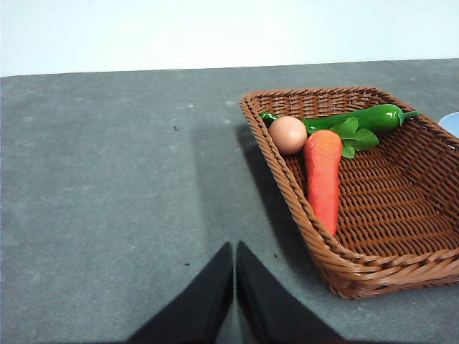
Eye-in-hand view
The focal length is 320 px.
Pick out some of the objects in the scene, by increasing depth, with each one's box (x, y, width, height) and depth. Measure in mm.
1. brown wicker basket: [240, 87, 219, 211]; 285 mm
2. orange carrot: [303, 130, 39, 104]; 325 mm
3. brown egg: [268, 116, 39, 39]; 362 mm
4. green chili pepper: [303, 104, 116, 29]; 373 mm

